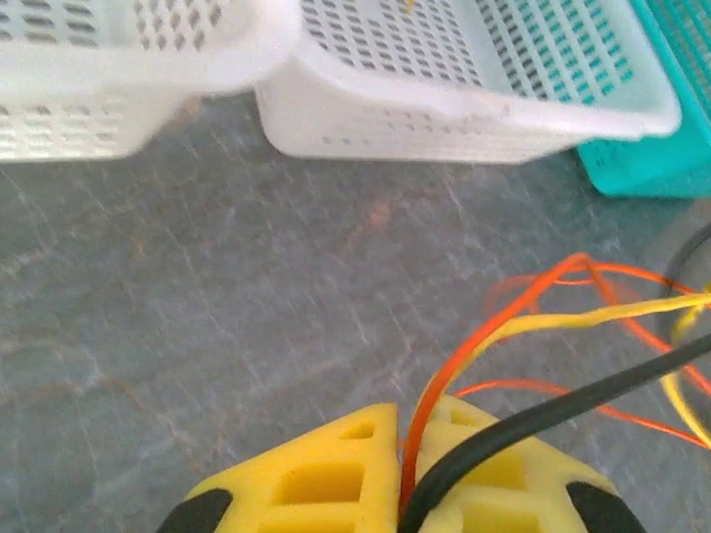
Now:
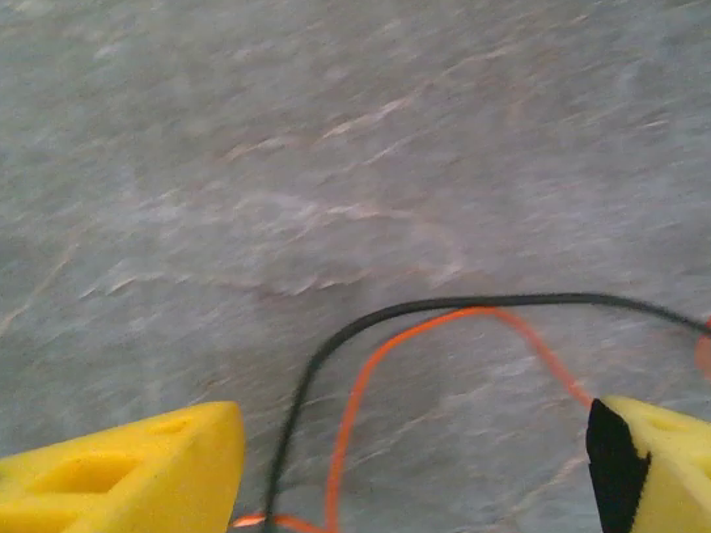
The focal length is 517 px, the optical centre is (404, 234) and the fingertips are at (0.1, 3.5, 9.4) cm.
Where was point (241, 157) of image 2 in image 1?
out of view
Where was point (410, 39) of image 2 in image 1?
[39, 206]
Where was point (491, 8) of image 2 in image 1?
[111, 178]
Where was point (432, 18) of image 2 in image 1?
[58, 189]
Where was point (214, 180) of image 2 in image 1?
out of view
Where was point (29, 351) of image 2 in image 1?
out of view
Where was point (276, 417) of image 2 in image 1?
out of view
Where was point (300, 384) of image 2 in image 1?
out of view
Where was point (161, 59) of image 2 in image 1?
out of view
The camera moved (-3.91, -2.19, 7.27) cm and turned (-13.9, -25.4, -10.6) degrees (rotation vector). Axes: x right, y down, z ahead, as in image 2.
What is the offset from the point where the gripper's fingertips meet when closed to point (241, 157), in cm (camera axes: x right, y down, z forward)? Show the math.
In image 1: out of view, so can't triangulate
Estimated depth ≈ 14.8 cm
Right of the camera = (x - centre x) * depth / focal length = (241 - 404) * 14.8 / 517 = -4.7 cm
Down from the camera = (y - centre y) * depth / focal length = (157 - 234) * 14.8 / 517 = -2.2 cm
From the fingertips = (right, down, depth) - fingertips = (-4.7, -2.2, 14.8) - (0.1, 3.5, 9.4) = (-4.8, -5.7, 5.4) cm
If I closed now, would that point be between the fingertips? no
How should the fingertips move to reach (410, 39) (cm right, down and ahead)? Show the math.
In image 1: (39, 206)
Lens distortion: small
Without the rotation = (39, 206) rotated by (13.9, 25.4, 10.6) degrees = (325, 51)
Shift in x = 325 - 410 = -85 px
Pixels from centre = 325 - 404 = -79 px
Depth = (focal length * move right - pixels from centre * move ahead) / shift = (517 * (-3.91) - (-79) * 7.27) / (-85) = (-2021.47 - (-574.33)) / (-85) = -1447.14 / (-85) = 17.0 cm
Right of the camera = (x - centre x) * depth / focal length = (410 - 404) * 17.0 / 517 = 0.2 cm
Down from the camera = (y - centre y) * depth / focal length = (39 - 234) * 17.0 / 517 = -6.4 cm
From the fingertips = (right, down, depth) - fingertips = (0.2, -6.4, 17.0) - (0.1, 3.5, 9.4) = (0.1, -9.9, 7.6) cm
If I closed now, would that point be between the fingertips? no
